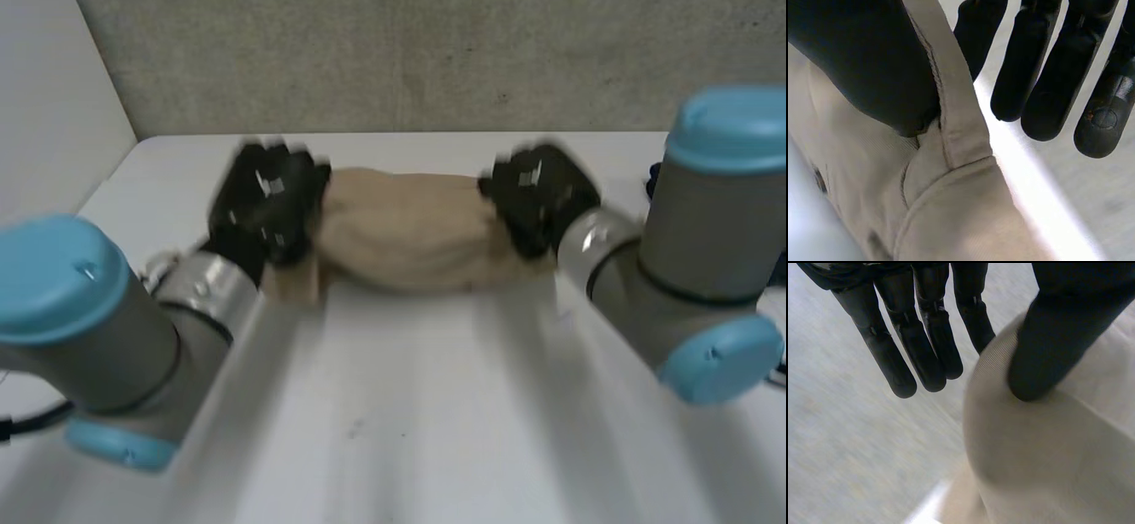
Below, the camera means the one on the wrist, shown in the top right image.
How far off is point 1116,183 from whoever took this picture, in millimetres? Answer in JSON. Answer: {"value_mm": 567}
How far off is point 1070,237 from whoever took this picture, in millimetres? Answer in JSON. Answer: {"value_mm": 541}
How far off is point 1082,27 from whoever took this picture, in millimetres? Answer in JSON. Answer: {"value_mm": 124}
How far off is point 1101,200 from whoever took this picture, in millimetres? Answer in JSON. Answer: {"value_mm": 582}
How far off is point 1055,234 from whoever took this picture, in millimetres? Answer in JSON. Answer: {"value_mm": 507}
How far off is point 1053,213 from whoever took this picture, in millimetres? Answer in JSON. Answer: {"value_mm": 554}
